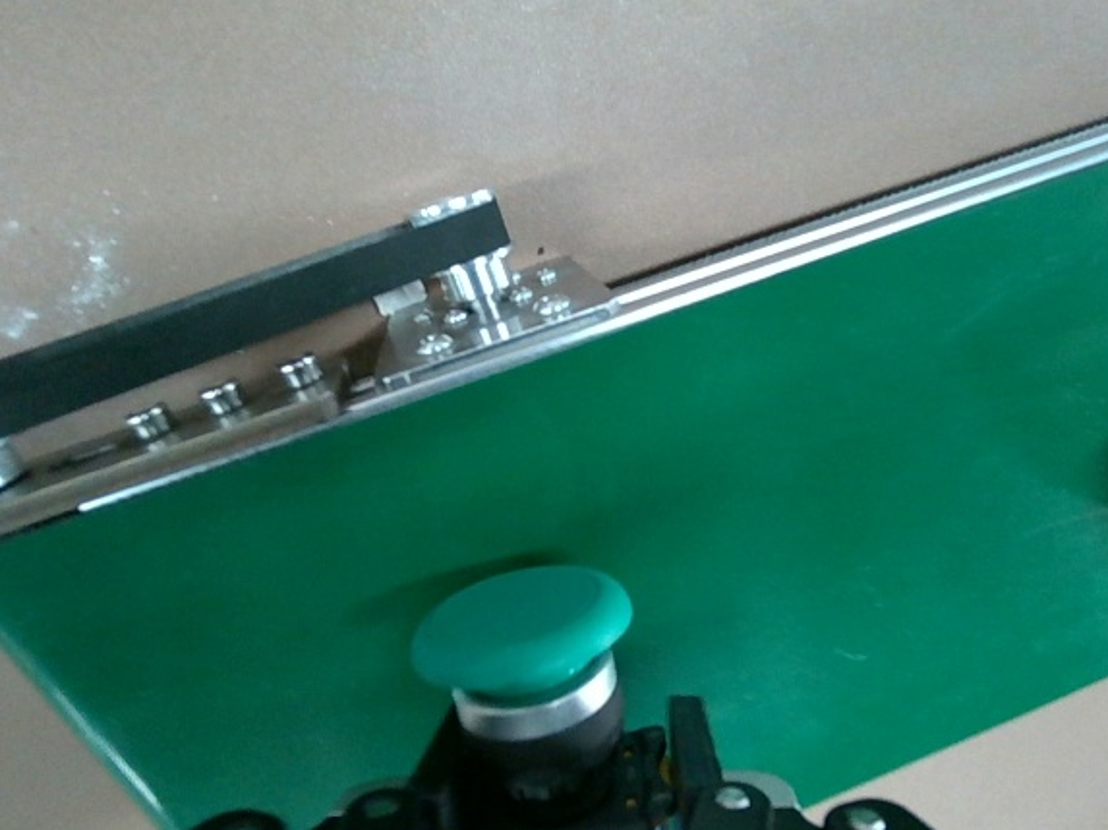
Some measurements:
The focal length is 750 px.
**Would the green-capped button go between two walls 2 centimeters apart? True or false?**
False

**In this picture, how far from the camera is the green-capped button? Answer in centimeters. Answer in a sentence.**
The green-capped button sits about 13.4 centimeters away.

